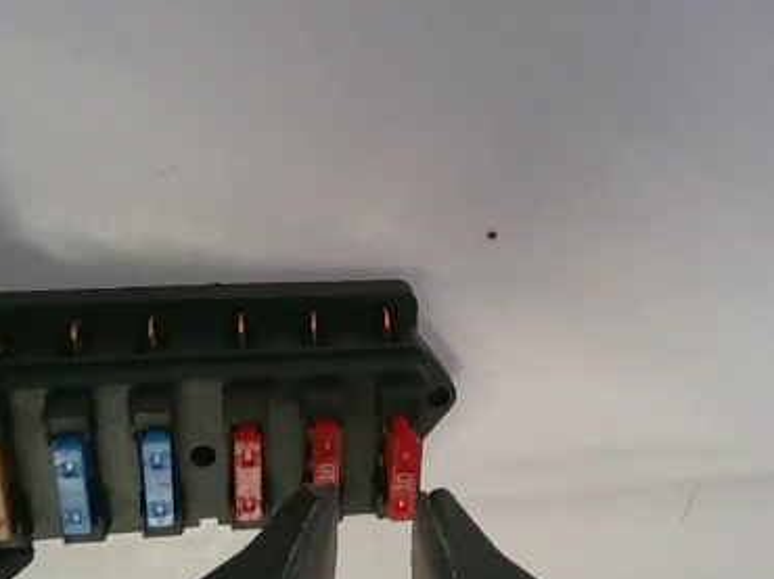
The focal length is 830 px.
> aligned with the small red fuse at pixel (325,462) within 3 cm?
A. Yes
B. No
A.
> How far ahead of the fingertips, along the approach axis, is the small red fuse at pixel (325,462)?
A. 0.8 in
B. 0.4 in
A.
